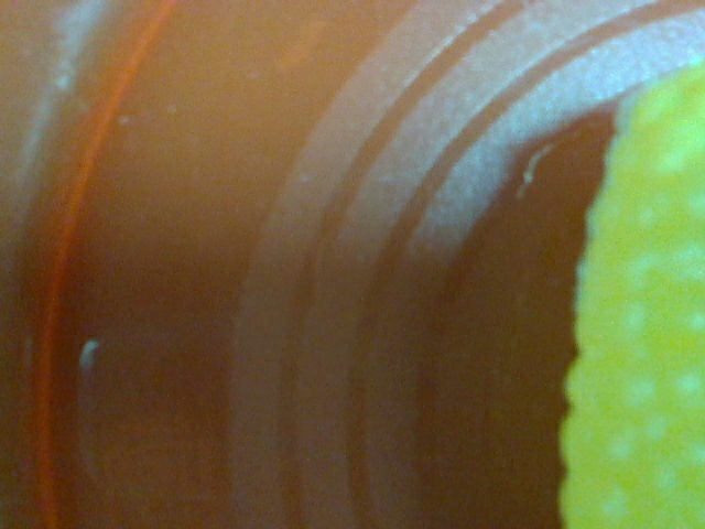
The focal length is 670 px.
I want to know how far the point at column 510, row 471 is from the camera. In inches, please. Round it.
It's roughly 3 inches from the lens.
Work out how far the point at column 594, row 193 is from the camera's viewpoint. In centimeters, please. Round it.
The point at column 594, row 193 sits about 7 centimeters away.
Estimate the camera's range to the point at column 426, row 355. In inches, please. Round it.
It's 3 inches away.
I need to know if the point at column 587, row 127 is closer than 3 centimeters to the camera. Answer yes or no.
No.
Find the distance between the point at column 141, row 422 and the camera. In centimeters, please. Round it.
I'd say 7 centimeters.
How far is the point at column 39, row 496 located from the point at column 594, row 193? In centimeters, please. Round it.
Straight line: 6 centimeters.
